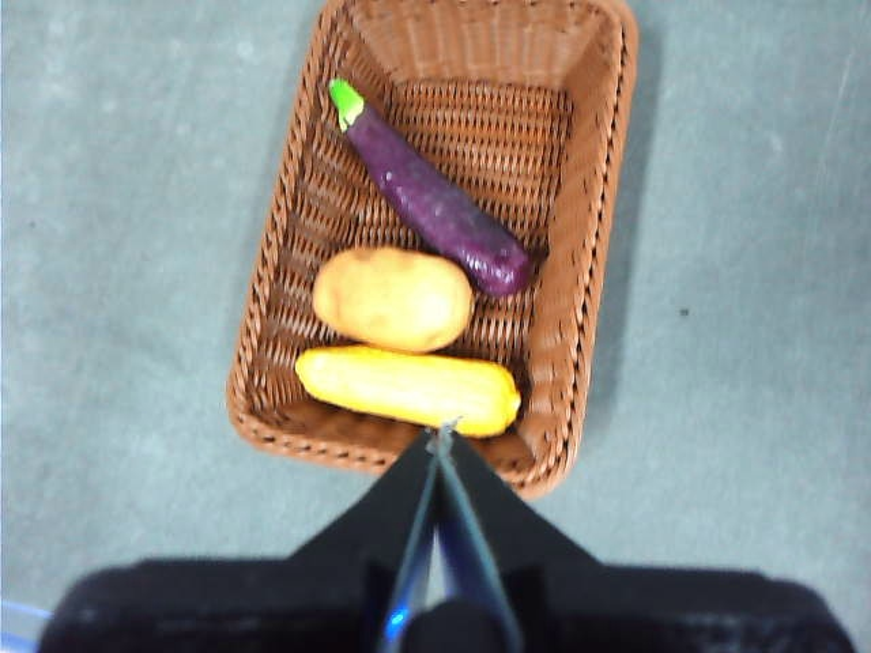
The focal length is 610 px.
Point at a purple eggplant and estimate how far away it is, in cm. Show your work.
Pixel: (428, 200)
Opposite edges: (338, 118), (522, 288)
Apparent size = sqrt((522 - 338)**2 + (288 - 118)**2) = 251 px
Physical size ~ 15.3 cm
Distance from the camera = focal length * physical size / apparent size = 610 * 15.3 / 251 = 37.2 cm
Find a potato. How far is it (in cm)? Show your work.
Pixel: (388, 298)
Opposite edges: (314, 283), (469, 314)
Apparent size = sqrt((469 - 314)**2 + (314 - 283)**2) = 158 px
Physical size ~ 8.9 cm
Distance from the camera = focal length * physical size / apparent size = 610 * 8.9 / 158 = 34.4 cm
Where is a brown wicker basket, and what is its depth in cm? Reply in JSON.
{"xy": [509, 91], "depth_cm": 41.2}
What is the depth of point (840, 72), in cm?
39.0
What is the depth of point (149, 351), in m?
0.418
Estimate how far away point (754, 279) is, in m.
0.373
